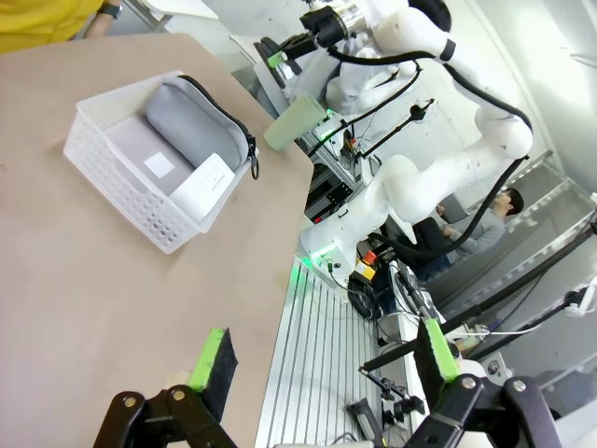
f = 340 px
1. How much is the width of the pale green cup @ (294, 122)?
[a] 33 centimetres
[b] 13 centimetres
[c] 21 centimetres
[d] 8 centimetres
[d]
2. Depth to the pale green cup @ (294, 122), please.
[a] 39 centimetres
[b] 85 centimetres
[b]
3. Estimate, in the real 3D scene, the distance from the flat white box @ (203, 182) to the pale green cup @ (294, 122).
[a] 79 centimetres
[b] 118 centimetres
[c] 52 centimetres
[d] 177 centimetres
[c]
4. Guess the length of the pale green cup @ (294, 122).
[a] 4 centimetres
[b] 18 centimetres
[c] 9 centimetres
[b]
